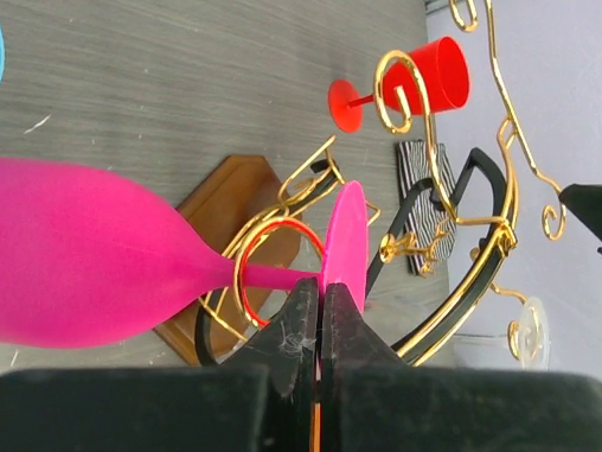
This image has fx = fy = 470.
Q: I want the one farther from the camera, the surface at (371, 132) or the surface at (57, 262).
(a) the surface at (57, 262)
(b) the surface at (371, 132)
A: b
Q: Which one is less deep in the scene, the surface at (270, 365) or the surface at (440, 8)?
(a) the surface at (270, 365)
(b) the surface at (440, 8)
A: a
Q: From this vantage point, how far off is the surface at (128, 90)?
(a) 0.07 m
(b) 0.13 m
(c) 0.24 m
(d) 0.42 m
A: d
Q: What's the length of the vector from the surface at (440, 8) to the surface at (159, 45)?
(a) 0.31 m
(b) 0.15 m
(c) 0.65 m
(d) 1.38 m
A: c
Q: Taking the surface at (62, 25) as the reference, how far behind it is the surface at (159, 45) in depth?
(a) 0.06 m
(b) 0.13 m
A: a
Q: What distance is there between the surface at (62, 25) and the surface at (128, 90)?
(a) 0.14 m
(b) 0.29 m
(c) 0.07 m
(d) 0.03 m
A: c
